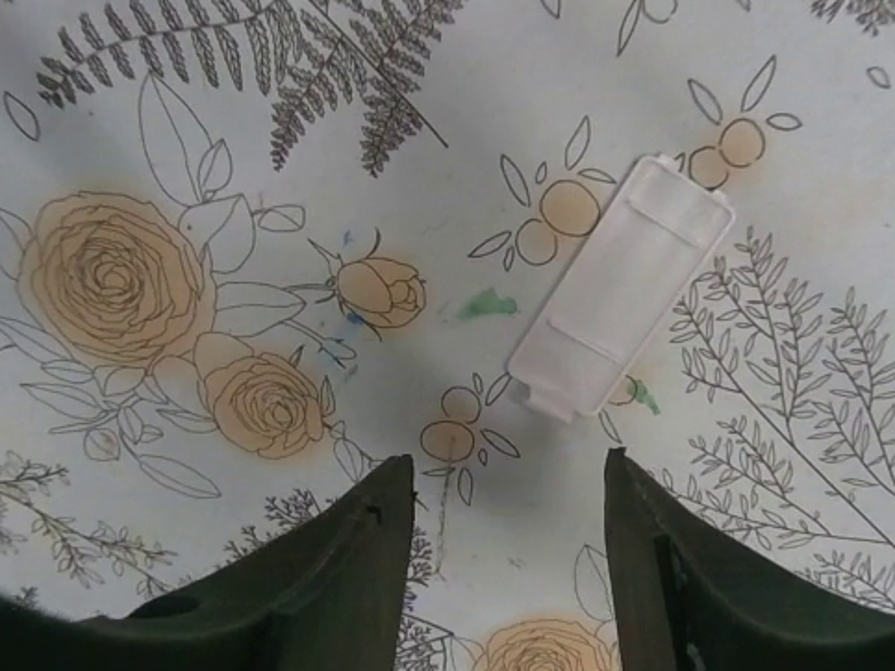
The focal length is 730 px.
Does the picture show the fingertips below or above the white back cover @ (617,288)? Below
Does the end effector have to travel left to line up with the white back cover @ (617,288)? Nope
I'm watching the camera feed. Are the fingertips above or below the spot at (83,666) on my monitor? Above
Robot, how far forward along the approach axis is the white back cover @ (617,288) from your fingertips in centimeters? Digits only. 3.5
